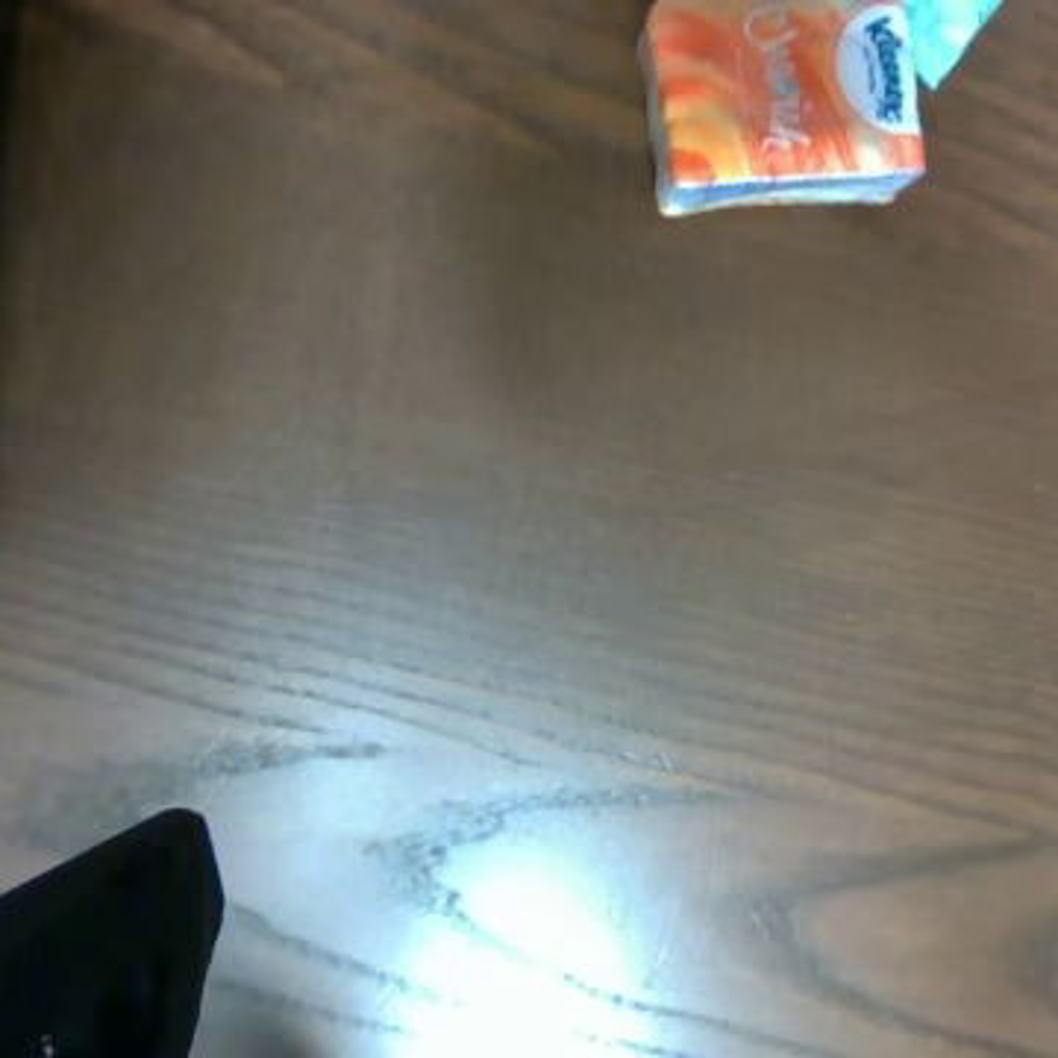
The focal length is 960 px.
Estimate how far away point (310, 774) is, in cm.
27.9
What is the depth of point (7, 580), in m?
0.26
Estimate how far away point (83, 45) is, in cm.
25.4
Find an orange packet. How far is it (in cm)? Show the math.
Position in the image: (780, 74)
Opposite edges: (651, 108), (915, 92)
Span in pixels = √((915 - 651)² + (108 - 92)²) = 264 px
True span ≈ 7.0 cm
Depth = focal length · true span / span in pixels = 960 · 7.0 / 264 = 25.5 cm
